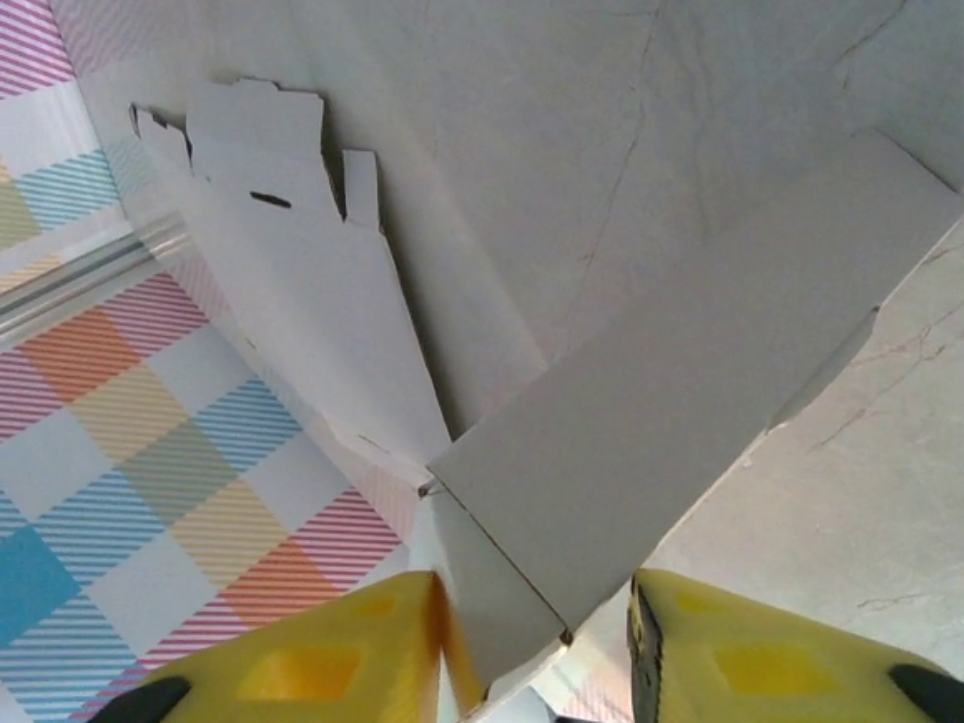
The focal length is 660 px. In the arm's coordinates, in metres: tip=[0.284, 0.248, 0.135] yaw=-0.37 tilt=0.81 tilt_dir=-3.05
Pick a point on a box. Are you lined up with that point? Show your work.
Box: pixel (698, 371)
Spot straight below the gripper: (534, 602)
Offset right in the picture ≈ -0.002 m
Offset up in the picture ≈ 0.014 m
Picture right, in the arm's axes = (cos(yaw), sin(yaw)) = (cos(-0.37), sin(-0.37)) = (0.932, -0.362)
Picture up, in the arm's axes = (-sin(yaw), cos(yaw)) = (0.362, 0.932)
Move = offset right × picture right + offset up × picture up = -0.002 × (0.932, -0.362) + 0.014 × (0.362, 0.932) = (0.003, 0.014) m
Target = tip + move = (0.284, 0.248) + (0.003, 0.014) = (0.287, 0.262) m
Distance to move = √(0.003² + 0.014²) = 0.014 m
Lined up (within 0.02 m)? 0.014 < 0.02, so yes
